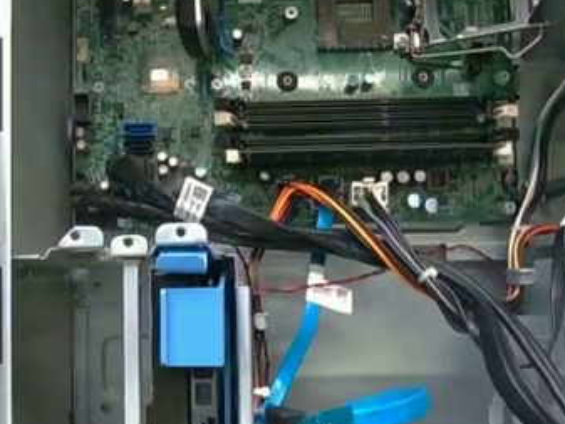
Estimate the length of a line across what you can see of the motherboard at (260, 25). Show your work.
Actual size ≈ 23.7 cm
Edge pixels: (78, 21), (517, 31)
Size in pixels = √((517 - 78)² + (31 - 21)²) = 439 px
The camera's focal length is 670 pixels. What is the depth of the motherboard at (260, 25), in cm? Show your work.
Depth = focal length · actual size / size in pixels = 670 · 23.7 / 439 = 36.2 cm
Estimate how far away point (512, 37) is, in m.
0.34
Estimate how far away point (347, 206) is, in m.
0.34
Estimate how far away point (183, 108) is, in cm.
37.0
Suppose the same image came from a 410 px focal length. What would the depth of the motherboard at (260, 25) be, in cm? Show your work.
Depth = focal length · actual size / size in pixels = 410 · 23.7 / 439 = 22.1 cm
